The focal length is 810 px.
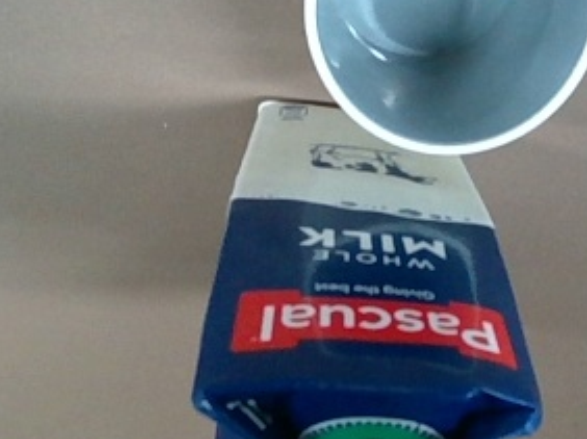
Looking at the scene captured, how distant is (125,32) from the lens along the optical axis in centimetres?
31.9

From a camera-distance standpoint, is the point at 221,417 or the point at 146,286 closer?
the point at 221,417

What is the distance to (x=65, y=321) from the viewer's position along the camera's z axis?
1.235ft

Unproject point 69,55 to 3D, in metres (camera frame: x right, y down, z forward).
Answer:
(-0.084, -0.063, 0.324)

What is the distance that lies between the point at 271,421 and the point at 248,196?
82 mm

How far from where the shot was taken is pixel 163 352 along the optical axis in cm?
38.1

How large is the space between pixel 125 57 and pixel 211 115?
0.039 metres

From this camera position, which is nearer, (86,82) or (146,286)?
(86,82)

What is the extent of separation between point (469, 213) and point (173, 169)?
0.512 ft

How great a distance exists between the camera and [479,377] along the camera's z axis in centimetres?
15.3

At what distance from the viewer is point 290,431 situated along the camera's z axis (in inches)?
6.07

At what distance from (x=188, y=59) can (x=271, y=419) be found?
19.9 centimetres

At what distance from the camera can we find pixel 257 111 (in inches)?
12.96

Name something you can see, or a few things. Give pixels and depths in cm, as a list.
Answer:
- cup (458, 3): 29.9 cm
- milk (356, 308): 17.1 cm

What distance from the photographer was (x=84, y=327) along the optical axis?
0.377m

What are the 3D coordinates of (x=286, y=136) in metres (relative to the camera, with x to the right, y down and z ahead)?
(-0.002, -0.028, 0.273)

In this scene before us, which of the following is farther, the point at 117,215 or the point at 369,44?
the point at 117,215

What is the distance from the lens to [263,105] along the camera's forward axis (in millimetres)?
318
